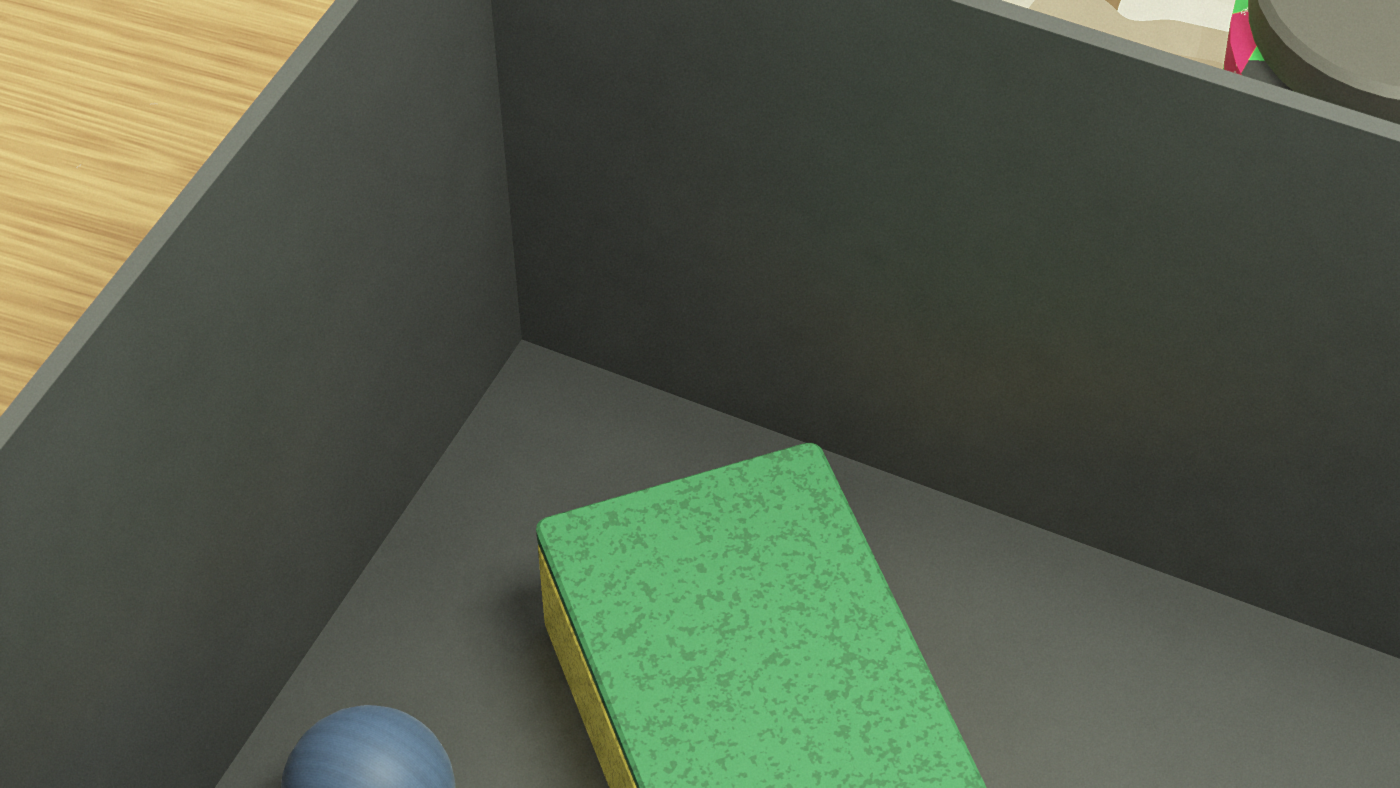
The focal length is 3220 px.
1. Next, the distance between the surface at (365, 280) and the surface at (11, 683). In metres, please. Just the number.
0.141
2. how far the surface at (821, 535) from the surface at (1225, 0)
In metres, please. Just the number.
1.380
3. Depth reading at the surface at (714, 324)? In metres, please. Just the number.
0.805
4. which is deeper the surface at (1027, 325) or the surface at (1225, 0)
surface at (1225, 0)
